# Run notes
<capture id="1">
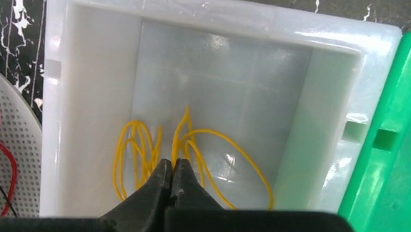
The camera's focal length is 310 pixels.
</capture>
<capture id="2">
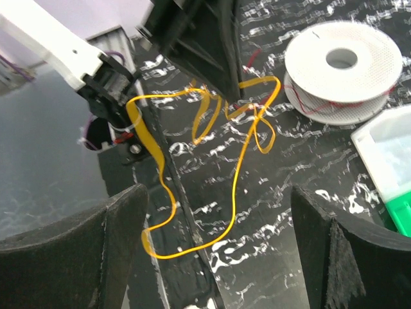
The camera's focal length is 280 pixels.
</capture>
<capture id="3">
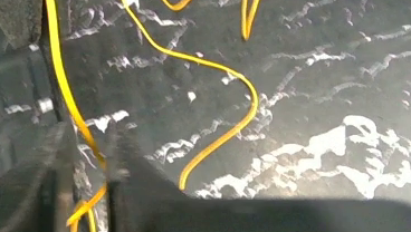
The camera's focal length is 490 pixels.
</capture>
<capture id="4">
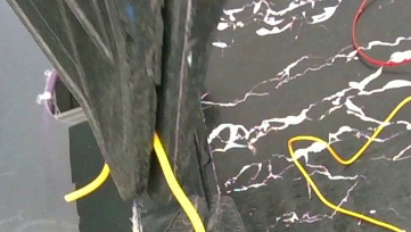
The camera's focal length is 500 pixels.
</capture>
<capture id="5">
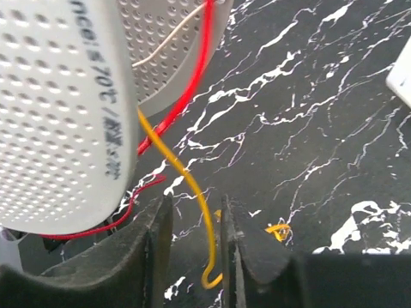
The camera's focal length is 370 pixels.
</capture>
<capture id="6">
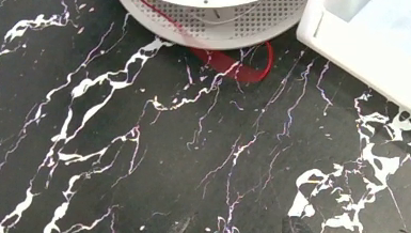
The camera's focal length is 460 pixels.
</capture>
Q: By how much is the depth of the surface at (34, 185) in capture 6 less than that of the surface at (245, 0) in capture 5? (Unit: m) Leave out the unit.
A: 0.113
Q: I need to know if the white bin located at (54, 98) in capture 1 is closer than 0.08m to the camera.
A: no
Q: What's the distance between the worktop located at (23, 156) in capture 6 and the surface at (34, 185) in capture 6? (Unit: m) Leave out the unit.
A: 0.031
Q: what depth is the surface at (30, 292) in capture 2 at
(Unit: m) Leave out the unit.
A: 0.064
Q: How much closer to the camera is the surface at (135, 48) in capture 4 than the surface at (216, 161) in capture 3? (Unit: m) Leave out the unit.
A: 0.266
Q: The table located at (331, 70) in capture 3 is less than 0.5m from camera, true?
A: yes
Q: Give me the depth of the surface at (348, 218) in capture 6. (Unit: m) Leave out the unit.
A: 0.304
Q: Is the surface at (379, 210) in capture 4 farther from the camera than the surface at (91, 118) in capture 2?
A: no
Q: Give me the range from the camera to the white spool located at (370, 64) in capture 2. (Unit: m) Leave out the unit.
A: 0.454
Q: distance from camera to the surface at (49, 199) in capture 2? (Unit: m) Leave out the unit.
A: 0.548
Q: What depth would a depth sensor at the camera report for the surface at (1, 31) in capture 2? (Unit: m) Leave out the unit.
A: 0.671
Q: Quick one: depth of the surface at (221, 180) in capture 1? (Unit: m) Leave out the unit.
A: 0.201
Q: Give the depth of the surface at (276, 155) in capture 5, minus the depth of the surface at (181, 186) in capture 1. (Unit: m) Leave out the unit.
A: 0.259
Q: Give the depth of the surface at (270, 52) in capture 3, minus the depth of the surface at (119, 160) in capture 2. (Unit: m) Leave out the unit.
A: -0.162
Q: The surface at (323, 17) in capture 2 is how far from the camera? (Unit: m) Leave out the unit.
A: 0.628
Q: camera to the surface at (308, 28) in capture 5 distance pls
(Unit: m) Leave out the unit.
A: 0.422
